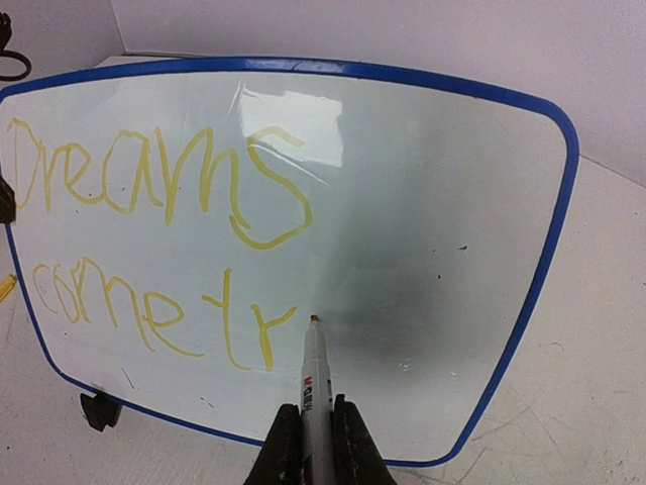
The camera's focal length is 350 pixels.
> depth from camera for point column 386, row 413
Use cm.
16.8
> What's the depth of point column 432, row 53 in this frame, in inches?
16.7
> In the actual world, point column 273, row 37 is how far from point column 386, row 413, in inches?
22.1
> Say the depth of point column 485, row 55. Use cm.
38.9
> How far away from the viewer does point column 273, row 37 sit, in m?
0.506
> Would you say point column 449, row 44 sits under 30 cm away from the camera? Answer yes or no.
no
